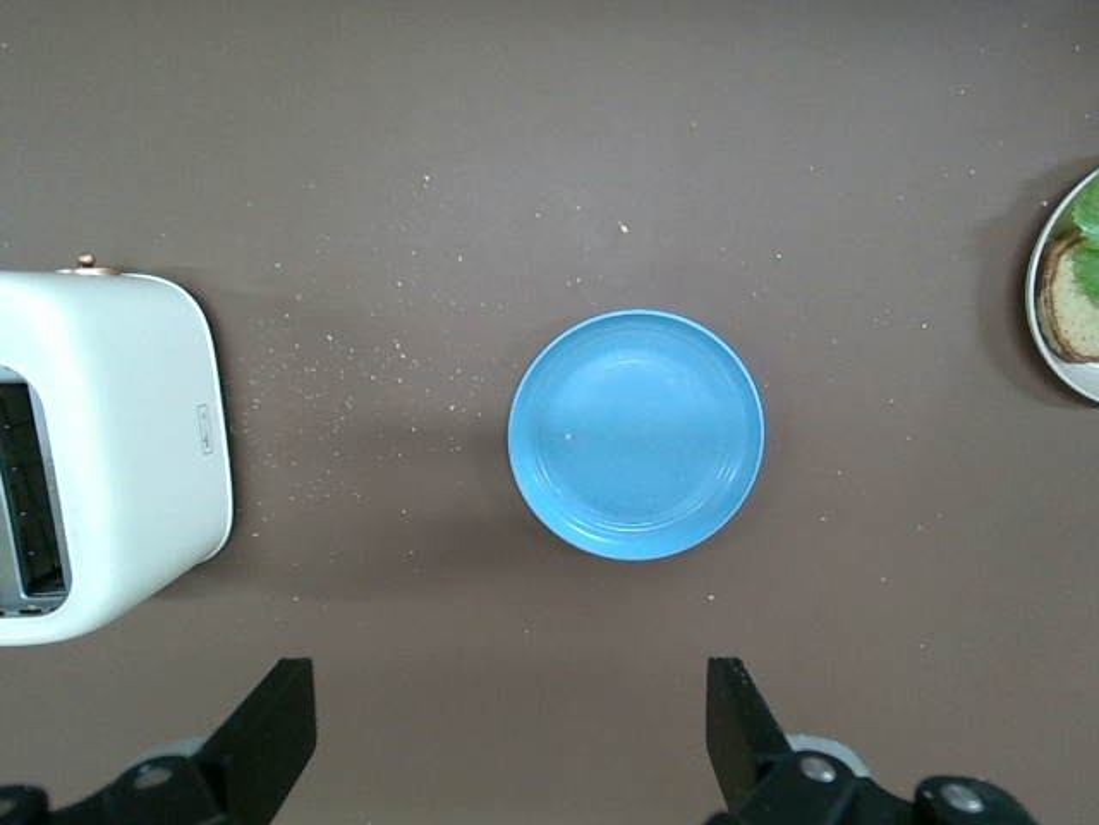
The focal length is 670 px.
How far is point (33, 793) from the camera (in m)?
0.10
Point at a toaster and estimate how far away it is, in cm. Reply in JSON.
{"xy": [121, 447], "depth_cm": 39.8}
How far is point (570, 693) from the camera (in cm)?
58.1
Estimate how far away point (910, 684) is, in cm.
58.1
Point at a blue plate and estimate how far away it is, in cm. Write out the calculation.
Position in the image: (637, 433)
Endpoints: (507, 435), (765, 435)
Apparent size = 765 − 507 = 258 px
Real size ≈ 19.9 cm
Distance = focal length × real size / apparent size = 670 × 19.9 / 258 = 51.7 cm
